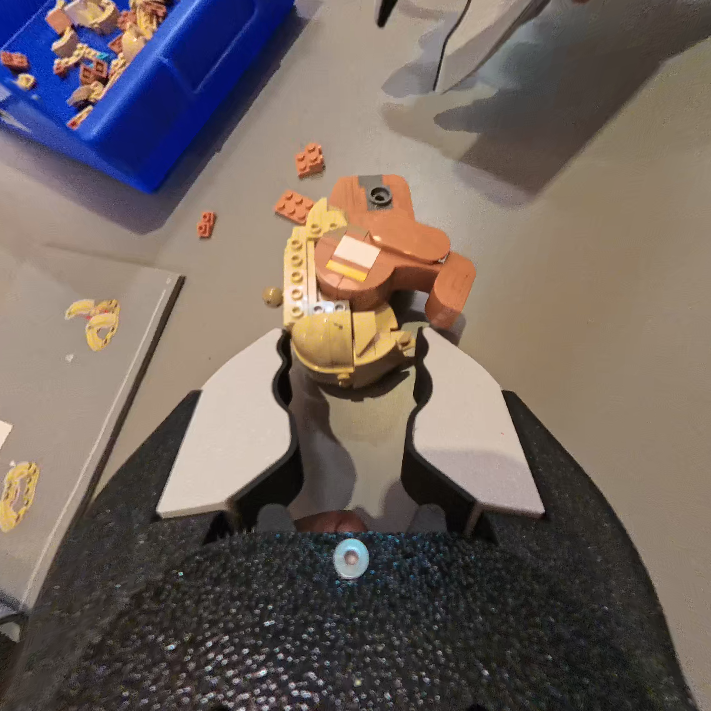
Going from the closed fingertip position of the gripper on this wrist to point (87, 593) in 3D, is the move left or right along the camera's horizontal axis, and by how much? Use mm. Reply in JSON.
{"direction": "left", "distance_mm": 42}

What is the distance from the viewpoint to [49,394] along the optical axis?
6.93 inches

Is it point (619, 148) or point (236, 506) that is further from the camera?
point (619, 148)

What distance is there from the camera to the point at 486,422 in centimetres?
8.0

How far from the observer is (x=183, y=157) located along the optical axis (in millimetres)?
209

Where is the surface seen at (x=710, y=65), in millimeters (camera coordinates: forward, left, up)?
(155, -185, 151)

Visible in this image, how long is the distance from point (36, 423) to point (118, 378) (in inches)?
2.20

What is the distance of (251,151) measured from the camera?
19.9 centimetres

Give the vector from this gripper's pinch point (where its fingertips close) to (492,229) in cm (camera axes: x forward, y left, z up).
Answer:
(1.3, -7.2, 5.5)

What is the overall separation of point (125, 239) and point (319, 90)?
164 millimetres

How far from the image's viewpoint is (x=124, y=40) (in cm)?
22.5

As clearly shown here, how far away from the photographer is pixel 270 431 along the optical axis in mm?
77

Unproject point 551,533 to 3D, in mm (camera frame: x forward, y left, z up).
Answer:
(56, -37, -34)

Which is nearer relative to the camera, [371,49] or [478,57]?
[478,57]

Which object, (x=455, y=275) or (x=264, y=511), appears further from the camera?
(x=455, y=275)

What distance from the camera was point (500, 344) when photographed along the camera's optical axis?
141 mm

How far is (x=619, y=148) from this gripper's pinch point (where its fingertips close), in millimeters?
167

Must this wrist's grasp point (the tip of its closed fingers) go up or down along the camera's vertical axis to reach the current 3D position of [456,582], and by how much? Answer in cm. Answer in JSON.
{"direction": "down", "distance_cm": 4.6}

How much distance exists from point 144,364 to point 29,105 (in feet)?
0.408

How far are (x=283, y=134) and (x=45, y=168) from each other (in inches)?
7.74

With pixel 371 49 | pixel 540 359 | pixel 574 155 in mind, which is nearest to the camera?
pixel 540 359

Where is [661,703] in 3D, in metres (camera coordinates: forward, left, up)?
(0.039, -0.040, -0.045)

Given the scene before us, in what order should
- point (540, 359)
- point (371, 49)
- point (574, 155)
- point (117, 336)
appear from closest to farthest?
point (540, 359)
point (574, 155)
point (117, 336)
point (371, 49)

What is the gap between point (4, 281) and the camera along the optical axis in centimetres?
21.0

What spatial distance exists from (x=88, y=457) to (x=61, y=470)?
1.7cm

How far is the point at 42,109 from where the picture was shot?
0.135 metres

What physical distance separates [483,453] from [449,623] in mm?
37
